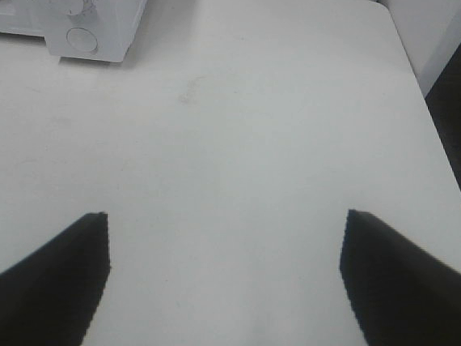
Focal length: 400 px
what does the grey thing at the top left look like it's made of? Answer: Metal or hard plastic
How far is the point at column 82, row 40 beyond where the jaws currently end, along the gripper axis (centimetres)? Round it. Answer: Around 39 cm forward.
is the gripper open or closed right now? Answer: It's open, with a wide gap between the two fingers.
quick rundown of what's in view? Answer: A mostly bare pale surface, part of a light grey object with a round feature at the top left, and two dark blurry gripper fingers at the bottom corners.
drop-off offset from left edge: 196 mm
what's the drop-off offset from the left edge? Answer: 196 mm
